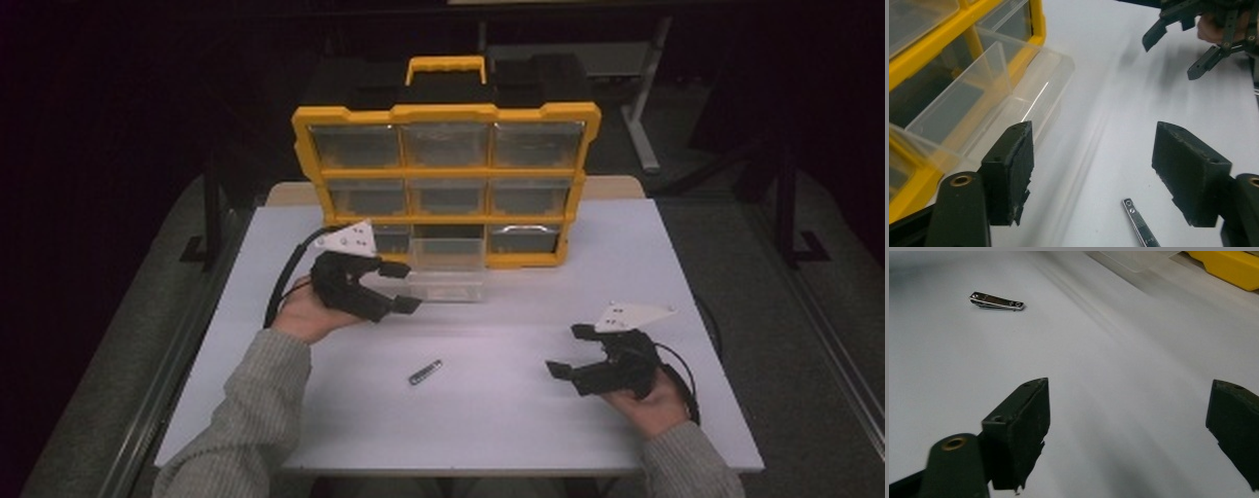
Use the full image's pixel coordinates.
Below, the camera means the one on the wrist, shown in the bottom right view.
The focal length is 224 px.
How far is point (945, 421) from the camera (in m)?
0.163
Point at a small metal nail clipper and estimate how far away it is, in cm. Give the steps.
Location: (996, 300)
Edges: (969, 296), (1022, 309)
Size in pixels = √((1022 - 969)² + (309 - 296)²) = 55 px
Physical size ≈ 5.9 cm
Depth = focal length × physical size / size in pixels = 224 × 5.9 / 55 = 24.0 cm
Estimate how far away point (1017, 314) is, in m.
0.227
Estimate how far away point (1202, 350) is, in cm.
17.5
